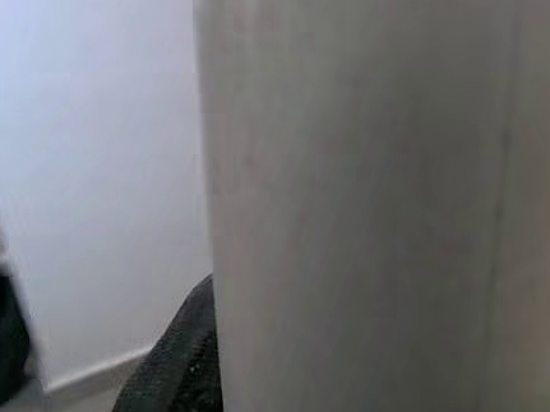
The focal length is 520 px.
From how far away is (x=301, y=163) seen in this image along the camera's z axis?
5.1 cm

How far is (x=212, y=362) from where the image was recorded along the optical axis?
0.214 ft

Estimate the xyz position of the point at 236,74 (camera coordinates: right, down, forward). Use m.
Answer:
(-0.004, -0.013, 0.053)

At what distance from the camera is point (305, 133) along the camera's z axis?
0.05 meters

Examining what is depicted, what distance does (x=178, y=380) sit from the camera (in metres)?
0.06

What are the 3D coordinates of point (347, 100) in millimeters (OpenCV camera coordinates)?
(7, -10, 48)

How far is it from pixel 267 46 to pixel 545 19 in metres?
0.03

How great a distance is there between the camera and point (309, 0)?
46 mm

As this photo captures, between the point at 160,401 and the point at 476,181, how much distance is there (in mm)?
43

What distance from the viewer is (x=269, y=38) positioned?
49mm

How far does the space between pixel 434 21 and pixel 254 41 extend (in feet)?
0.06

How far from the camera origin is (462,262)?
5.1 cm

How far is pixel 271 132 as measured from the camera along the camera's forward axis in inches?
2.05

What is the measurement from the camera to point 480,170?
48mm

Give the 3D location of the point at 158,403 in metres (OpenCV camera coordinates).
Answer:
(-0.013, 0.023, 0.061)

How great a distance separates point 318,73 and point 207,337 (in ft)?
0.13

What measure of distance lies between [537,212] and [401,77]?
0.02m
